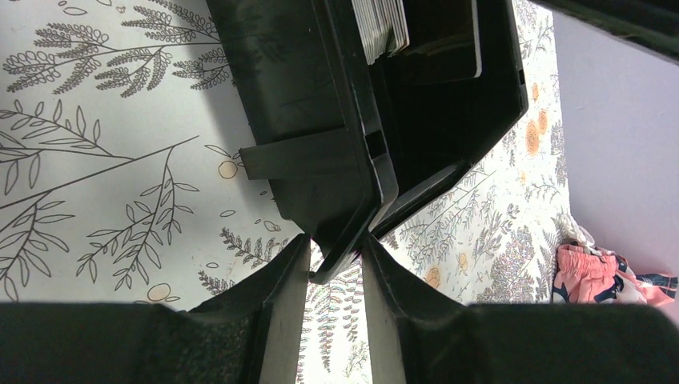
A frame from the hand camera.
Operator: Estimate how far from the lens the surface at <234, 294> is. Reply in plain English.
Robot: From the viewpoint of this photo, the surface at <234, 294> is 8.1 cm away.
Operator: In this picture, how far from the camera is the surface at <190, 166>? Reply in plain English.
Robot: Relative to the camera, the surface at <190, 166> sits at a depth of 13.9 cm.
Operator: Please report the distance between the lens and the surface at <407, 64>. Reply in plain English.
Robot: The estimated depth of the surface at <407, 64> from the camera is 18.3 cm.
Operator: What depth does the camera see the surface at <235, 346> at? Reply in plain English.
Robot: The surface at <235, 346> has a depth from the camera of 4.7 cm.
Operator: Identify whichever of the surface at <663, 95> and the surface at <61, 42> lies farther from the camera. Reply in plain English.
Robot: In terms of distance to the camera, between the surface at <663, 95> and the surface at <61, 42> the larger belongs to the surface at <663, 95>.
Operator: Report the depth value at the surface at <19, 123>. Reply in plain English.
Robot: Looking through the camera, the surface at <19, 123> is about 10.5 cm away.
